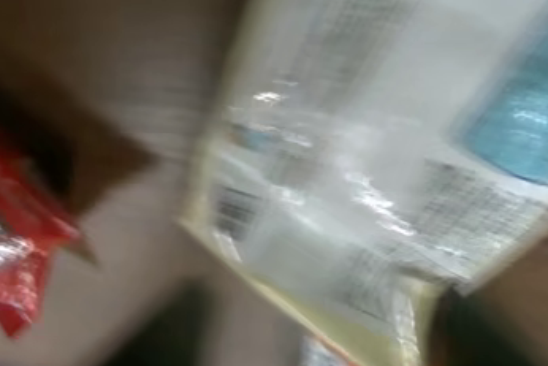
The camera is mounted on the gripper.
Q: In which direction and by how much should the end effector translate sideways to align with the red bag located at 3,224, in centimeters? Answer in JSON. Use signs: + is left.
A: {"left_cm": 16.6}
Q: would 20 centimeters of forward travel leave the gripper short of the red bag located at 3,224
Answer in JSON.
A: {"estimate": false}
